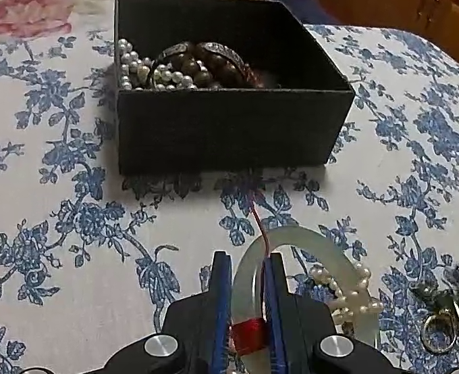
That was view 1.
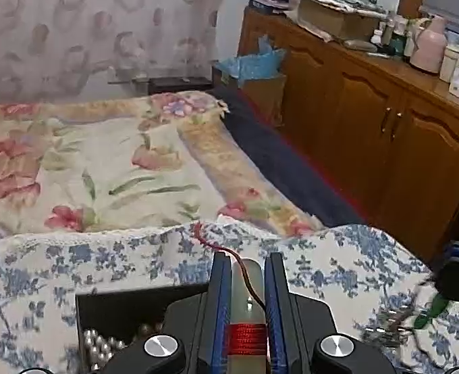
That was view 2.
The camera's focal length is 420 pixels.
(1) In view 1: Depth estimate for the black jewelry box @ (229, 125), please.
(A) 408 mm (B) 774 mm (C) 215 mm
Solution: (C) 215 mm
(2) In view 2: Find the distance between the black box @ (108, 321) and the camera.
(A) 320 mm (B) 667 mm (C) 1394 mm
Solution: (A) 320 mm
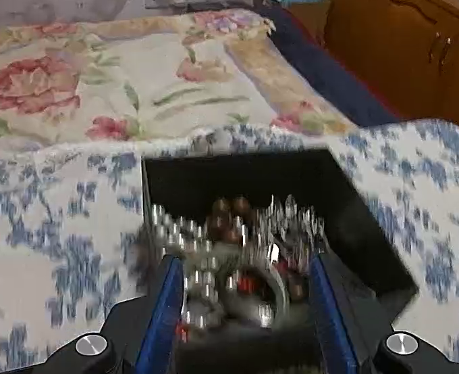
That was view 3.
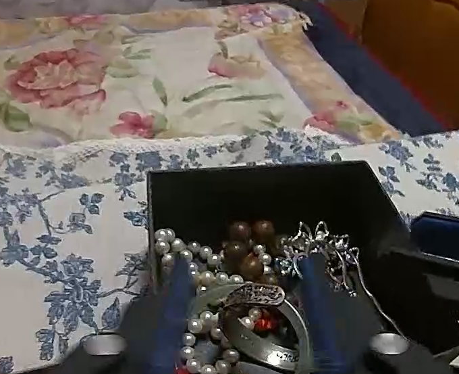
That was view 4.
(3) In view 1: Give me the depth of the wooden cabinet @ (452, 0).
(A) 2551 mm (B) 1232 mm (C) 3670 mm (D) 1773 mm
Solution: (B) 1232 mm
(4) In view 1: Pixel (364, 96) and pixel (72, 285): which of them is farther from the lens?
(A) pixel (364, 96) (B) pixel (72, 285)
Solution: (A) pixel (364, 96)
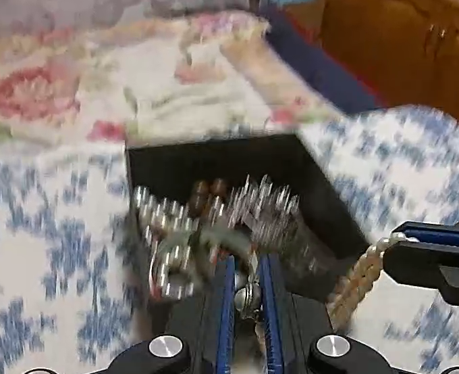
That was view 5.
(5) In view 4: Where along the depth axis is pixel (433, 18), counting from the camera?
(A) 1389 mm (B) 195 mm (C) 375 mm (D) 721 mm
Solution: (A) 1389 mm
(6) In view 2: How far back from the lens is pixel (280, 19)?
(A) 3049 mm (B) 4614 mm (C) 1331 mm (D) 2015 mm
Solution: (D) 2015 mm
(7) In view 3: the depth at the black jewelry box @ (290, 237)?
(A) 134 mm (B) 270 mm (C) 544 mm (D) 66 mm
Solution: (B) 270 mm
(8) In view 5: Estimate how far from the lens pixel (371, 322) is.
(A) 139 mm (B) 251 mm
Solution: (B) 251 mm
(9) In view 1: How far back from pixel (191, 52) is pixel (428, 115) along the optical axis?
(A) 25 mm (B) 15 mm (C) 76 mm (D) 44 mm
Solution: (D) 44 mm
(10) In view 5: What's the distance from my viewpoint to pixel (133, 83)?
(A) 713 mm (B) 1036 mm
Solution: (B) 1036 mm
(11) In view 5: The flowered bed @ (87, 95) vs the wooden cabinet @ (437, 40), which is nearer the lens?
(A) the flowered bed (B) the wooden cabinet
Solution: (A) the flowered bed
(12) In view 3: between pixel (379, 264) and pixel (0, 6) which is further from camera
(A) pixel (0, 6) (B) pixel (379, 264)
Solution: (A) pixel (0, 6)
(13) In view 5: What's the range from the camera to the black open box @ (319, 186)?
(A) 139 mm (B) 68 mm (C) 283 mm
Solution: (C) 283 mm
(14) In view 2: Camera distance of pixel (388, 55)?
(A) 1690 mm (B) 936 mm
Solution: (A) 1690 mm
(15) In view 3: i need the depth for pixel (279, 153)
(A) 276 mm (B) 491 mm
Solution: (A) 276 mm
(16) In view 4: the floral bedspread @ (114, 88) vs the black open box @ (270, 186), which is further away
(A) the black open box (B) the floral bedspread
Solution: (B) the floral bedspread
